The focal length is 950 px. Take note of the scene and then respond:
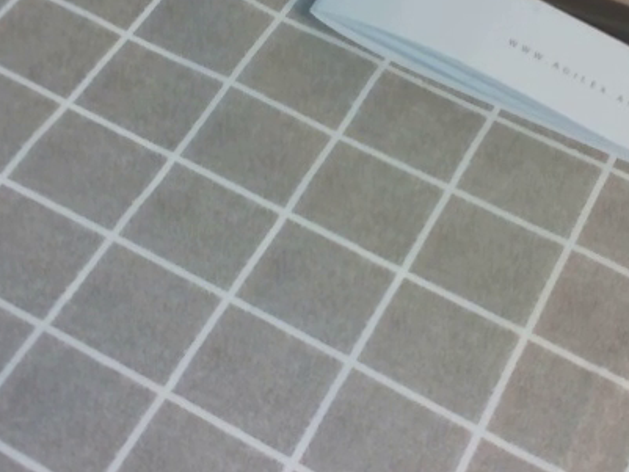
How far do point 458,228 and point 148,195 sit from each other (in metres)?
0.113

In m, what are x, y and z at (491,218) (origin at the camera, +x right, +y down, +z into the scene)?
(0.065, -0.006, 0.345)

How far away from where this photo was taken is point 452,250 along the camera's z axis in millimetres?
340

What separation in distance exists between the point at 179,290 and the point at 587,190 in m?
0.154

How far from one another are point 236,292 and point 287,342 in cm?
2.6

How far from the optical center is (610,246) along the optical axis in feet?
1.116

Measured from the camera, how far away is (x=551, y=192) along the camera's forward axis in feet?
1.149

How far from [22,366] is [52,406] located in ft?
0.058

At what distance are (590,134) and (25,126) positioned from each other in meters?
0.212

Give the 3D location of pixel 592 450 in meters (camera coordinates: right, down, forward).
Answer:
(0.090, 0.070, 0.308)

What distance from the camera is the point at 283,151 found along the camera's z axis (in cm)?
35.7

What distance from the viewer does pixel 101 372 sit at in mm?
319

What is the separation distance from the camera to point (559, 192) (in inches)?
13.79

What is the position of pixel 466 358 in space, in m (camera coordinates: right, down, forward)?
(0.052, 0.042, 0.321)

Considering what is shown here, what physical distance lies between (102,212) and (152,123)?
1.61 inches

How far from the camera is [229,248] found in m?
0.339

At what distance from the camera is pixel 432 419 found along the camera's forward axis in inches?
12.29

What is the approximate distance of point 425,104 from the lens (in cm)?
36.7
